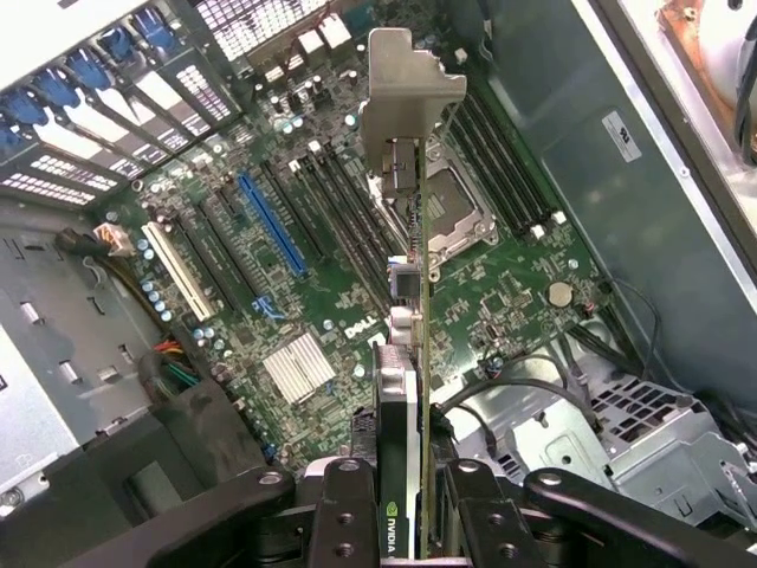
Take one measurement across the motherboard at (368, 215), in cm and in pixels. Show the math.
Actual span ~ 31.3 cm
Edge pixels: (175, 336), (512, 127)
Span in the image = sqrt((512 - 175)**2 + (336 - 127)**2) = 397 px
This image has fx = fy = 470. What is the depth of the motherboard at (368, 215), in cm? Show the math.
Depth = focal length * actual span / span in the image = 470 * 31.3 / 397 = 37.1 cm
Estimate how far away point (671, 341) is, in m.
0.34
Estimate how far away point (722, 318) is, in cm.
26.6
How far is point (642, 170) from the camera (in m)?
0.26
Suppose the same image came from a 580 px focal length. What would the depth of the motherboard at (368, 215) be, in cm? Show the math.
Depth = focal length * actual span / span in the image = 580 * 31.3 / 397 = 45.7 cm
